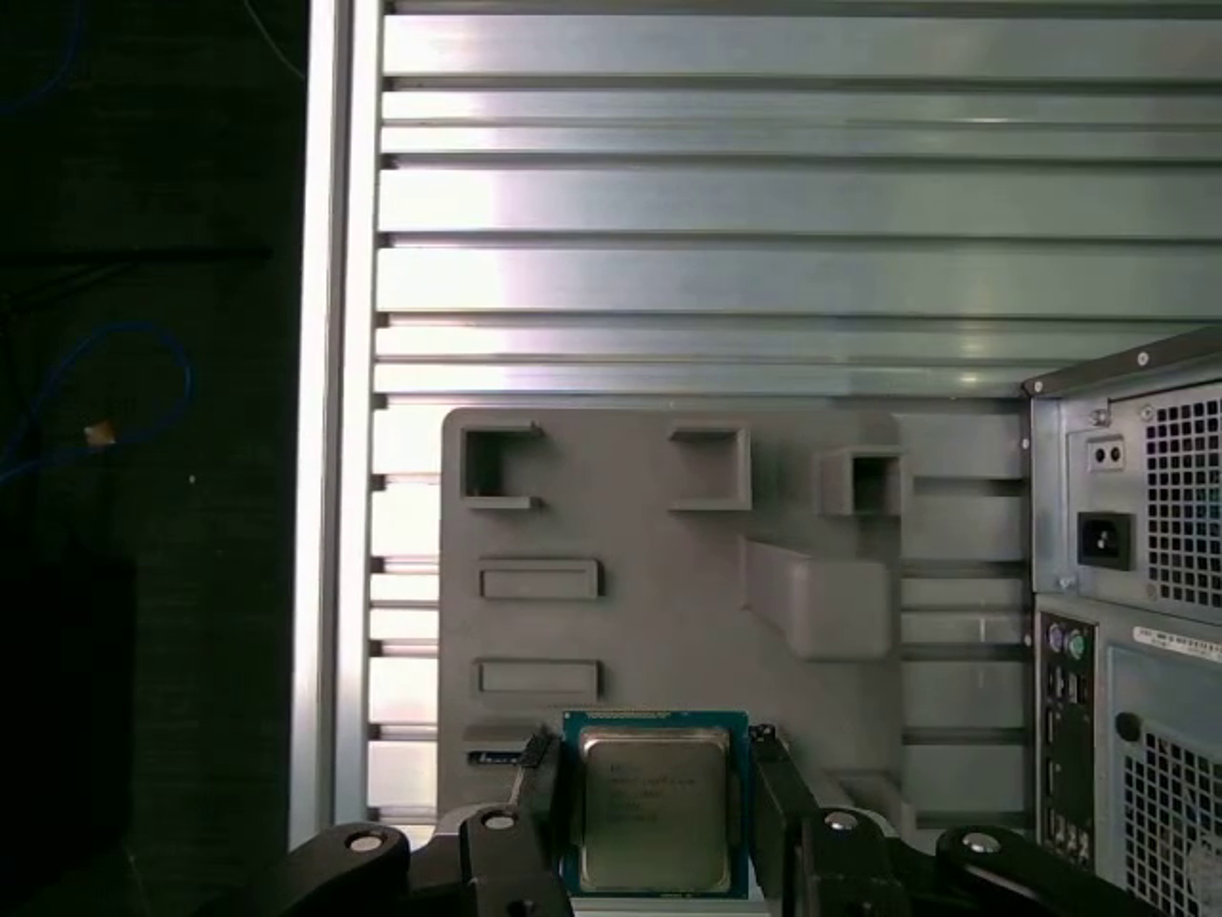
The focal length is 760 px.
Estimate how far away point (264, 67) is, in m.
1.25
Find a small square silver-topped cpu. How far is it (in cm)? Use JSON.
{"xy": [655, 784], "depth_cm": 13.7}
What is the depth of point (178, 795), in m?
1.19
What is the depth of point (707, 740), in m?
0.14
